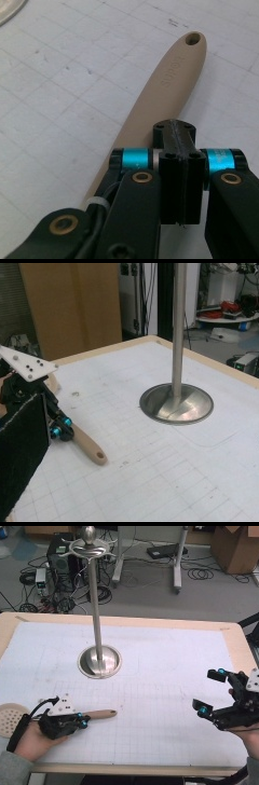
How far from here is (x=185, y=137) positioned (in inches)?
3.27

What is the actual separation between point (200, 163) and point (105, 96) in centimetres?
7.8

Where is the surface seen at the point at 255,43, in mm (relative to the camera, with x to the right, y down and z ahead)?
(87, -59, 154)

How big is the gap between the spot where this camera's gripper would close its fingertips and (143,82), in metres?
0.045

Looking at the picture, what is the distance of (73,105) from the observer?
0.429 ft

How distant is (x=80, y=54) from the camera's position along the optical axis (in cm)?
15.1

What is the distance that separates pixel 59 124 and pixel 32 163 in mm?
23

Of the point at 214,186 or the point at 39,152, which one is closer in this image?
the point at 214,186

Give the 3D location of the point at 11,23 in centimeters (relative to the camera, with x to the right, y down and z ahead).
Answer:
(-8.1, -7.4, 16.9)

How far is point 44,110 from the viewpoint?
5.10 inches

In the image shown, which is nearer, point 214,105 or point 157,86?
point 157,86

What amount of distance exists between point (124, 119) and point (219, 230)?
76 millimetres

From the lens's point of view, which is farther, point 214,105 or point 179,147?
point 214,105

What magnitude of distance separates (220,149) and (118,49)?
0.102 meters

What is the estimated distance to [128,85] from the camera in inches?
5.39

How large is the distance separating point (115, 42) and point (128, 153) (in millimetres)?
101

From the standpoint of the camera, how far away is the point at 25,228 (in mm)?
99

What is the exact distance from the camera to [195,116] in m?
0.125

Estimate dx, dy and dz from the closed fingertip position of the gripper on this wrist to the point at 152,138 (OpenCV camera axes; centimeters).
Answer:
(-1.0, -0.4, -1.8)

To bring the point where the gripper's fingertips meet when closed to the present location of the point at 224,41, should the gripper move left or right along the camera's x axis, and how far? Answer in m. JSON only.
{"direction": "right", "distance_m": 0.046}

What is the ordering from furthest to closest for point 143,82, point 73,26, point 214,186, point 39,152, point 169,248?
point 73,26
point 143,82
point 39,152
point 169,248
point 214,186

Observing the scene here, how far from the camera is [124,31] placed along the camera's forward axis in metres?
0.162

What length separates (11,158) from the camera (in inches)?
4.56

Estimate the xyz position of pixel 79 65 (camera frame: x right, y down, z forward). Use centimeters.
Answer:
(-3.0, -3.9, 14.6)

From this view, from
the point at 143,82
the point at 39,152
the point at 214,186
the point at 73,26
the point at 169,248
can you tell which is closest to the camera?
the point at 214,186

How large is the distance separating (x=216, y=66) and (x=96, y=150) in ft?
0.298

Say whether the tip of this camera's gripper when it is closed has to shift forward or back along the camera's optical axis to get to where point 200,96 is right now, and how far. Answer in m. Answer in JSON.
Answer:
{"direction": "forward", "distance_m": 0.019}
